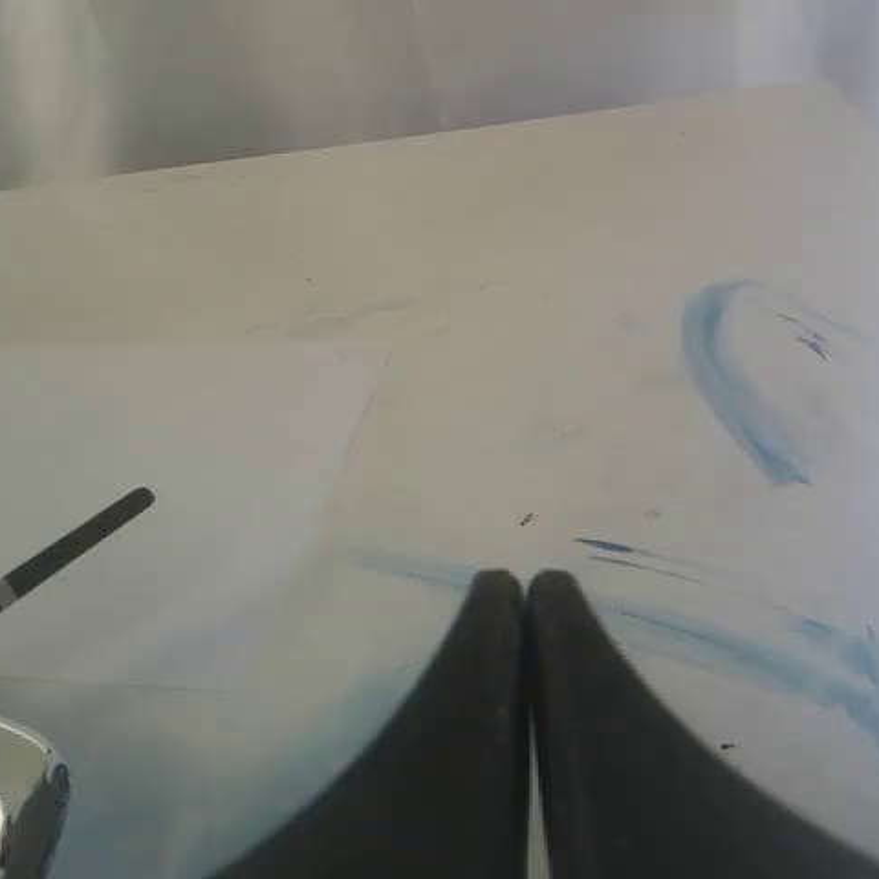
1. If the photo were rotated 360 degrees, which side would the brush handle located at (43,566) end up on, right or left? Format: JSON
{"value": "left"}
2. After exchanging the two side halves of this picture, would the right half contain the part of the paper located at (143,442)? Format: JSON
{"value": "yes"}
